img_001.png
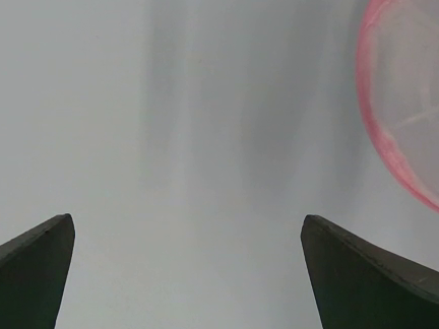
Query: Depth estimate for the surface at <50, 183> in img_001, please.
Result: Looks like 35.1 centimeters.
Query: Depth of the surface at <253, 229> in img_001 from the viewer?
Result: 29.3 centimeters from the camera.
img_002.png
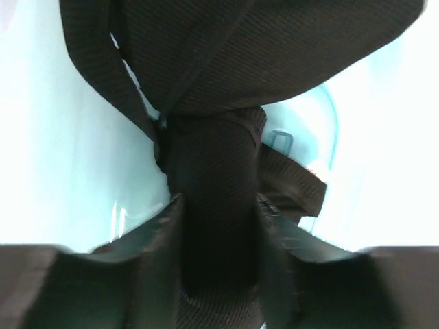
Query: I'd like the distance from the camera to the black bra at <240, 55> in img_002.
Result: Close to 11.2 centimeters.
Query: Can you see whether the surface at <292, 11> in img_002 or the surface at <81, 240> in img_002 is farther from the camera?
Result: The surface at <81, 240> in img_002.
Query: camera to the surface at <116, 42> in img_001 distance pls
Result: 30.6 centimeters from the camera.
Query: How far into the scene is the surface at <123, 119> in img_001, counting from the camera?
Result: The camera is 31.5 centimeters from the surface at <123, 119> in img_001.
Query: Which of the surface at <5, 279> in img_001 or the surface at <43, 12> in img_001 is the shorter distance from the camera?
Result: The surface at <5, 279> in img_001 is closer to the camera.
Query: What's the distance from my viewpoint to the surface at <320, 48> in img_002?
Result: 11.8 centimeters, roughly.
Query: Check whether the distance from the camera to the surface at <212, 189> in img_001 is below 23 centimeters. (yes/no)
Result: No
